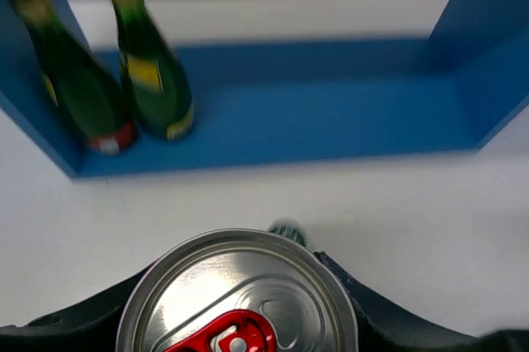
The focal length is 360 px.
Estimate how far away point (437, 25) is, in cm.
50.1
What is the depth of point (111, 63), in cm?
47.2
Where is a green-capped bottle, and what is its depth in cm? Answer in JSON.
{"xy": [154, 80], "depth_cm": 33.9}
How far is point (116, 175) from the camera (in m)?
0.418
